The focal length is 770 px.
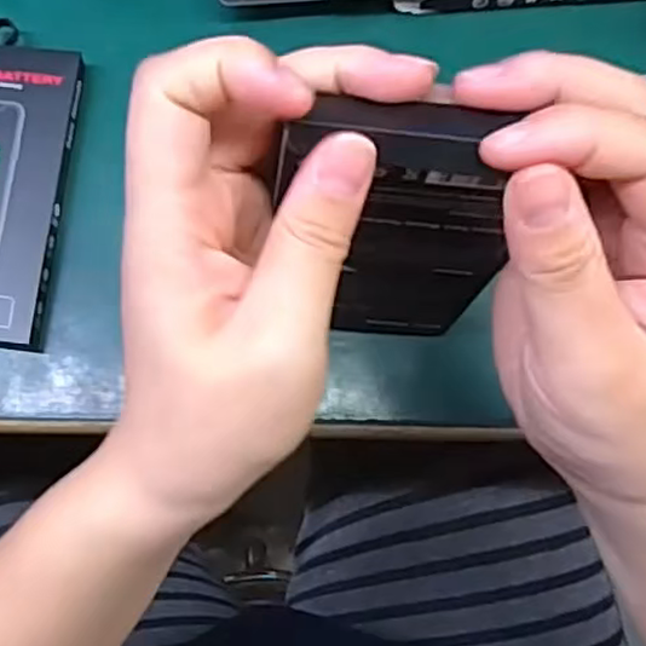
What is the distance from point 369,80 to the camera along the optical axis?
0.199 metres

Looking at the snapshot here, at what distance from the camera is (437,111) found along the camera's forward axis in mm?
210

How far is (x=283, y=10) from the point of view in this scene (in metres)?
0.354

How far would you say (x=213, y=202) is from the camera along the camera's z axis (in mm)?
197

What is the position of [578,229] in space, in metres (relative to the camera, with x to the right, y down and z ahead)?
(0.060, -0.023, 0.201)

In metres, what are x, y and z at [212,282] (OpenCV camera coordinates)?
(-0.029, -0.011, 0.194)

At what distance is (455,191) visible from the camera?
0.221m

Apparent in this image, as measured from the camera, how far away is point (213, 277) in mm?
194

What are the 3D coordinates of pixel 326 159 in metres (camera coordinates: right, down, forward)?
(0.000, -0.042, 0.196)

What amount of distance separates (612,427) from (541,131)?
0.081 metres

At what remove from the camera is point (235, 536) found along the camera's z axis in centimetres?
95.7

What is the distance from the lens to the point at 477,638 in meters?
0.442

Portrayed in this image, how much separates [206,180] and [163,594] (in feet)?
1.314

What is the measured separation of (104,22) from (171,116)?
0.641ft

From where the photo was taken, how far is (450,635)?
17.40 inches

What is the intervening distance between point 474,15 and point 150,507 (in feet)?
0.871
